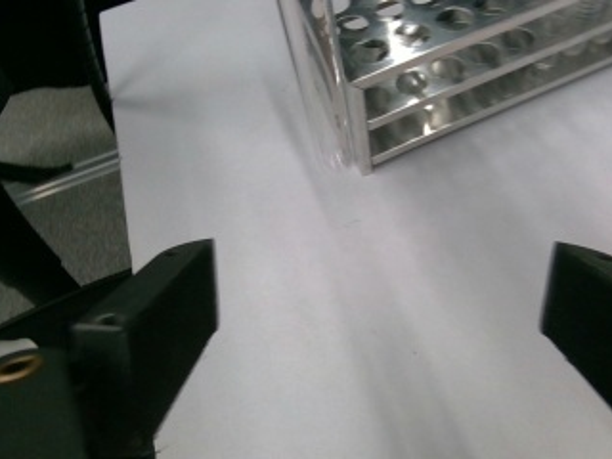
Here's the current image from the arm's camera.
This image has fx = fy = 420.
the spot at [335, 404] distance from viewpoint ... 193 millimeters
the metal rack at [469, 65] depth from viewpoint ... 229 millimeters
the spot at [477, 377] vs the spot at [591, 106] farther ... The spot at [591, 106]
far object the spot at [475, 167] vs the spot at [201, 132] ... The spot at [201, 132]
the spot at [423, 253] distance from lens ... 222 millimeters
measured distance the metal rack at [469, 65] to the spot at [335, 404] ... 195 millimeters
the spot at [591, 106] to the spot at [249, 94] straight line ... 235 millimeters
